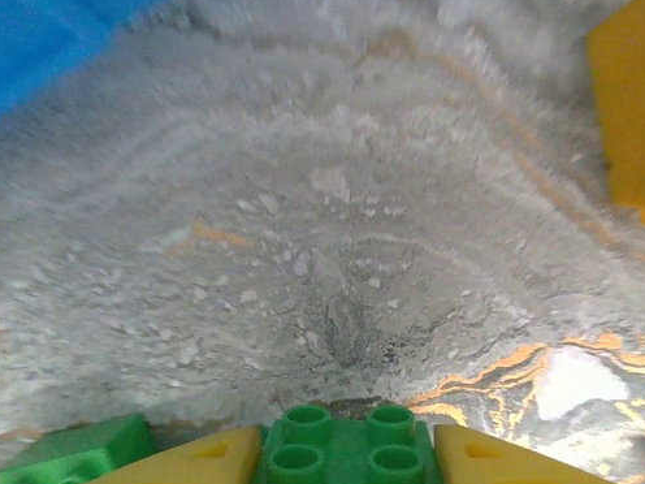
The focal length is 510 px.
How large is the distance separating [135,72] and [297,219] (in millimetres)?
53

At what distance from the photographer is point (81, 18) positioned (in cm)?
9.3

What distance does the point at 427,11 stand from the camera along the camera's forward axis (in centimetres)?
11.6

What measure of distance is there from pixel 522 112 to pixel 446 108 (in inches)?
0.67

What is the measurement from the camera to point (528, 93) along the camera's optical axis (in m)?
0.115

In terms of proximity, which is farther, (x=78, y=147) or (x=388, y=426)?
(x=78, y=147)

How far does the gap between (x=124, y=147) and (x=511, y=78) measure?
9.4 cm

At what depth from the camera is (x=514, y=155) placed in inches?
4.59

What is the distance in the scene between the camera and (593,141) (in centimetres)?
11.4

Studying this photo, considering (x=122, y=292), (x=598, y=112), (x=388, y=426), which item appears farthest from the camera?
(x=122, y=292)

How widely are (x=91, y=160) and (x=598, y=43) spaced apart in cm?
12.0

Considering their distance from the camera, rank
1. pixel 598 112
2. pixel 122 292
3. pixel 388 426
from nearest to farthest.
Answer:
pixel 388 426, pixel 598 112, pixel 122 292

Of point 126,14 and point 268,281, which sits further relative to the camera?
point 268,281

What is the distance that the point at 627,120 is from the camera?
0.329 feet

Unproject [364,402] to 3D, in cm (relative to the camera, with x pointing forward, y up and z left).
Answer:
(12.8, -4.1, -1.1)

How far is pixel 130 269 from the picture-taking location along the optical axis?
0.132 meters

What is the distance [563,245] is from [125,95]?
11.1 centimetres

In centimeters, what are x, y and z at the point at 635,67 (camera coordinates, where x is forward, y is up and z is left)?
(9.4, 3.2, -5.8)

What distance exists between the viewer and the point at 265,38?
0.397 feet

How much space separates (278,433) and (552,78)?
0.313 feet

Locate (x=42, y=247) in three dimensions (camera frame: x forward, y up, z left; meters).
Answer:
(0.134, -0.002, 0.073)

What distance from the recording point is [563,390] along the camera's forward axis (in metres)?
0.121

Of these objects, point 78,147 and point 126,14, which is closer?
point 126,14
